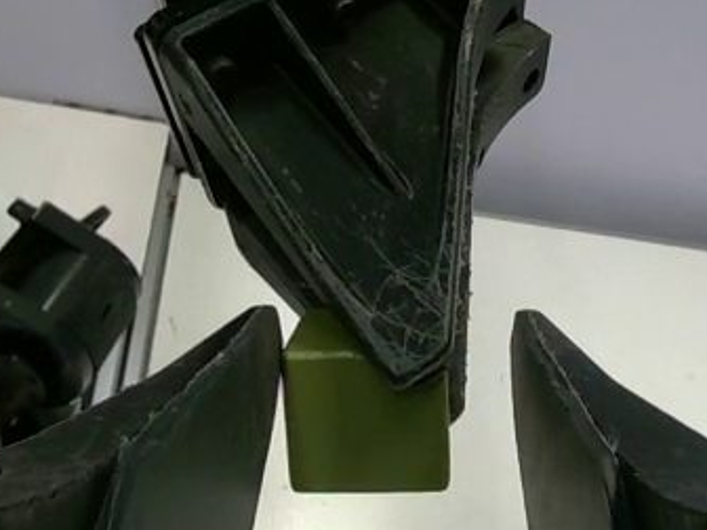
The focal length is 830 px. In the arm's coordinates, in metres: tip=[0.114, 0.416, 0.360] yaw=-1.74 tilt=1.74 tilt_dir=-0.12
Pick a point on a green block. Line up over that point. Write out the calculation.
Green block: pixel (360, 434)
Going straight down, the gripper lands at: (392, 329)
Error right in the image ≈ -0.001 m
Error up in the image ≈ -0.010 m
Image right, in the arm's axes = (cos(yaw), sin(yaw)) = (cos(-1.74), sin(-1.74)) = (-0.168, -0.986)
Image up, in the arm's axes = (-sin(yaw), cos(yaw)) = (0.986, -0.168)
Move = error right × image right + error up × image up = -0.001 × (-0.168, -0.986) + (-0.010) × (0.986, -0.168) = (-0.010, 0.003) m
New position = tip + move = (0.114, 0.416) + (-0.010, 0.003) = (0.104, 0.419) m
Length of the move = √((-0.010)² + 0.003²) = 0.010 m
Lined up already (within 0.02 m)? 0.010 < 0.02, so yes
